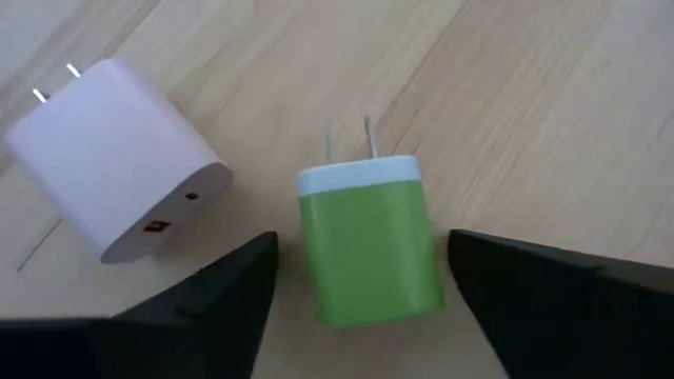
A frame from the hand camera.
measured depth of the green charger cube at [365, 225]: 8.2 centimeters
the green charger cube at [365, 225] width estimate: 3.1 centimeters
